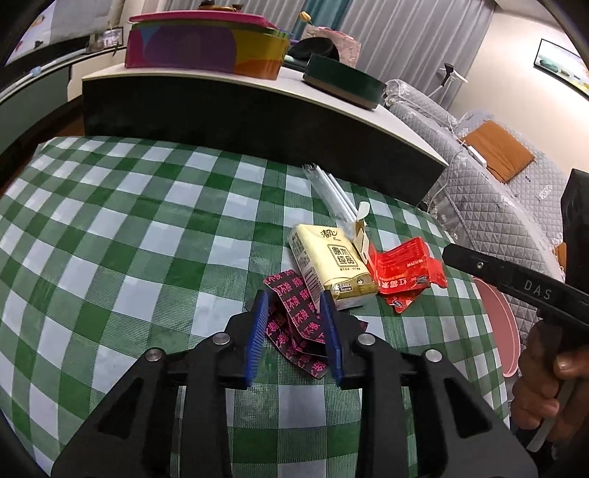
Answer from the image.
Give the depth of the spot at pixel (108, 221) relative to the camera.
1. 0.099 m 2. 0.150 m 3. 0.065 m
2
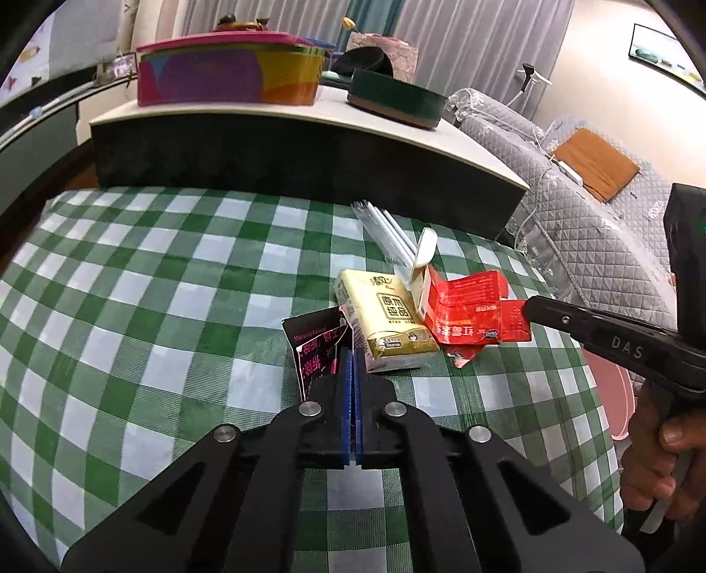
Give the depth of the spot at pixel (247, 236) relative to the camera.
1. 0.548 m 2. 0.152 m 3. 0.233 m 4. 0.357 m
3
